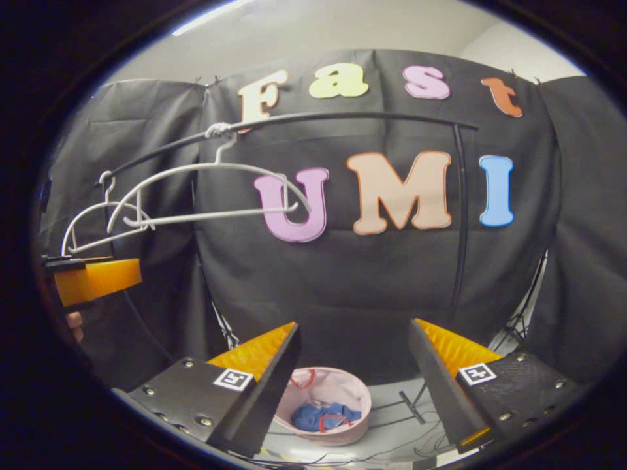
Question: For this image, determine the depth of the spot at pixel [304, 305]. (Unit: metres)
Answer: I'd say 0.815 metres.

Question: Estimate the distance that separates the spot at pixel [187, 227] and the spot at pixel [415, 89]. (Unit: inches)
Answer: About 45.9 inches.

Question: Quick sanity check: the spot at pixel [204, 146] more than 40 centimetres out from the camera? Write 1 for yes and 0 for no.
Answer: 1

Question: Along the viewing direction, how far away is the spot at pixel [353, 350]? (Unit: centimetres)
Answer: Estimated at 80.6 centimetres.

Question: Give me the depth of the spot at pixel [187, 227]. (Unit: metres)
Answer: About 0.833 metres.

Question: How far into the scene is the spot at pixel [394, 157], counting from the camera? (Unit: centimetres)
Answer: The camera is 62.4 centimetres from the spot at pixel [394, 157].

